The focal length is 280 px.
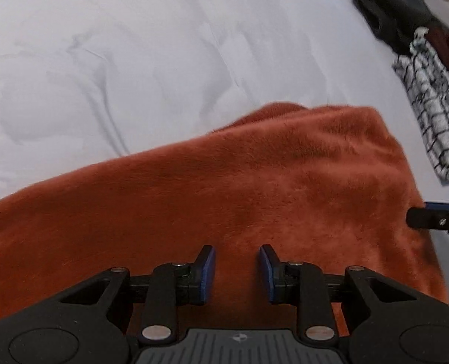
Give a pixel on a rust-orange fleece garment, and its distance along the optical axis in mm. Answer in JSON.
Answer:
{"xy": [238, 182], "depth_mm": 159}

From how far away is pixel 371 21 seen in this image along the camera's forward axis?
1.321 ft

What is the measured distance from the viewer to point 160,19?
0.948 ft

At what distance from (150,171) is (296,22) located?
1.118 feet

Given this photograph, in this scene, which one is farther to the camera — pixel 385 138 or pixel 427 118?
pixel 427 118

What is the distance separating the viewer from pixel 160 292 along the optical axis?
0.263ft

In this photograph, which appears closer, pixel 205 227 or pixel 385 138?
pixel 205 227

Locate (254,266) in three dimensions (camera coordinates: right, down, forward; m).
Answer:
(0.016, 0.047, 0.148)

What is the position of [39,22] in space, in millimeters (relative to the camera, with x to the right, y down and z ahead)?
(-239, -202, 251)

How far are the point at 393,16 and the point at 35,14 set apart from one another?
57.7 cm

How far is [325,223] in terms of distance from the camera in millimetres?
174

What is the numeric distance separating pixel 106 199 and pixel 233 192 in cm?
7.0

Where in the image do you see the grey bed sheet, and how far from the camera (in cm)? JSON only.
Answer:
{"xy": [126, 48], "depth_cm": 26.1}

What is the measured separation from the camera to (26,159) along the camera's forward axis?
0.197 metres

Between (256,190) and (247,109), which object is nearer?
(256,190)

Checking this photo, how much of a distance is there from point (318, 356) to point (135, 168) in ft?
0.391

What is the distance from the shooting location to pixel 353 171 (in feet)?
0.617

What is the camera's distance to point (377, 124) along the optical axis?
21.1cm

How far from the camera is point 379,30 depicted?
0.384 metres
